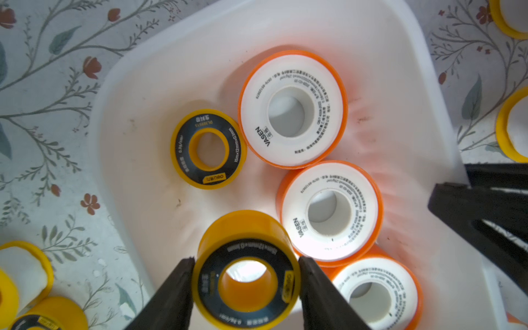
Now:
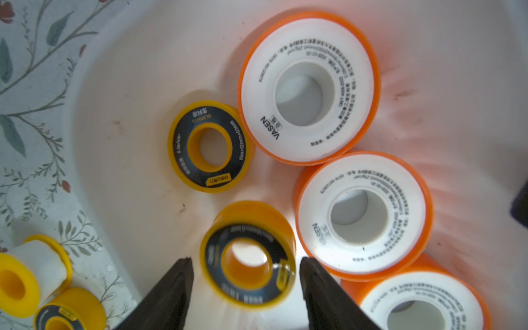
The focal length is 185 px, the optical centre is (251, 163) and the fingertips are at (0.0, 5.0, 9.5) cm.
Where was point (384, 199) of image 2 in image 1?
[349, 199]
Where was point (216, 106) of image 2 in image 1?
[217, 115]
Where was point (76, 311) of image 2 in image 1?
[58, 319]
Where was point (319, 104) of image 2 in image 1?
[301, 121]
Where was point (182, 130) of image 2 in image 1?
[185, 132]
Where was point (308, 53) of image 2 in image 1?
[296, 80]
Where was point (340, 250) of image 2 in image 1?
[315, 241]
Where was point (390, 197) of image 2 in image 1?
[353, 198]
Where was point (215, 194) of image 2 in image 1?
[211, 190]
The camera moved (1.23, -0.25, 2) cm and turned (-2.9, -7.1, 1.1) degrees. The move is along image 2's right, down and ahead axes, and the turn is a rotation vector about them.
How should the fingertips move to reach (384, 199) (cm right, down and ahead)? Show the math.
In image 1: (349, 199)
Lens distortion: small
Corrected for the turn = (349, 199) rotated by (2.9, 7.1, -1.1) degrees = (380, 190)
Disparity in y = 190 - 199 = -9 px, too small to triangulate
Estimated depth ≈ 9.8 cm
Right of the camera = (x - centre x) × depth / focal length = (384 - 251) × 9.8 / 185 = 7.0 cm
Down from the camera = (y - centre y) × depth / focal length = (199 - 163) × 9.8 / 185 = 1.9 cm
Offset = (right, down, depth) - fingertips = (7.0, 1.9, 9.8) - (0.0, 5.0, 9.5) = (7.0, -3.1, 0.3) cm
Is that point where the fingertips would close? no
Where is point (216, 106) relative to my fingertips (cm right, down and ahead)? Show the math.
In image 1: (217, 115)
Lens distortion: small
Corrected for the turn = (217, 115) rotated by (2.9, 7.1, -1.1) degrees = (239, 106)
Disparity in x = 239 - 216 = 23 px
Pixels from centre = 239 - 251 = -12 px
Depth = (focal length × move right - pixels from centre × move ahead) / disparity = (185 × 1.23 - (-12) × 2) / 23 = (227.55 - (-24)) / 23 = 251.55 / 23 = 10.9 cm
Right of the camera ≈ -2.1 cm
Down from the camera ≈ -3.2 cm
Offset = (right, down, depth) - fingertips = (-2.1, -3.2, 10.9) - (0.0, 5.0, 9.5) = (-2.1, -8.2, 1.4) cm
Is that point where the fingertips would close? no
